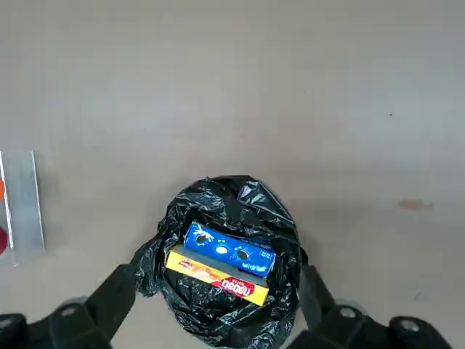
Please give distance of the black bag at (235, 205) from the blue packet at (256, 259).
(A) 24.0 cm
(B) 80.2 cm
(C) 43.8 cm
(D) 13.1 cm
D
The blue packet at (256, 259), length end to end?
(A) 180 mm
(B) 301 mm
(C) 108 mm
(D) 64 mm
A
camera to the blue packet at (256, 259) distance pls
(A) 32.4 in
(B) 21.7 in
B
